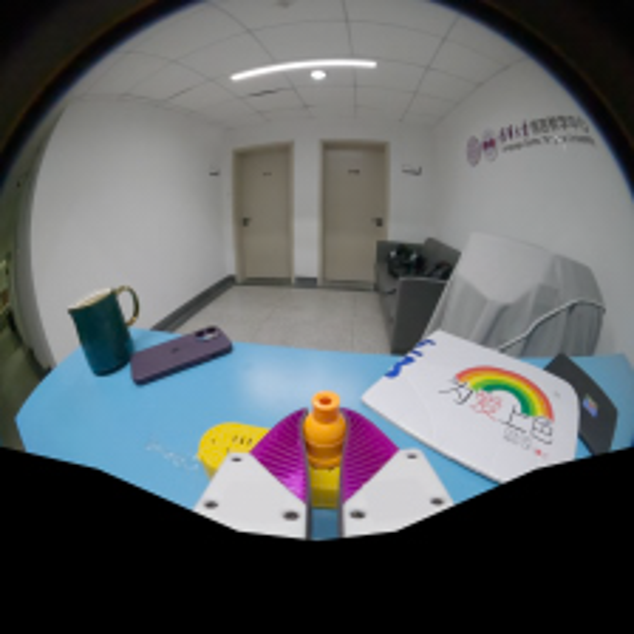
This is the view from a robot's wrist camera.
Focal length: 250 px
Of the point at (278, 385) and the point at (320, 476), the point at (320, 476) is higher.
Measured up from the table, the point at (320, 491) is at 2.9 centimetres.
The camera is 20.1 centimetres above the table.
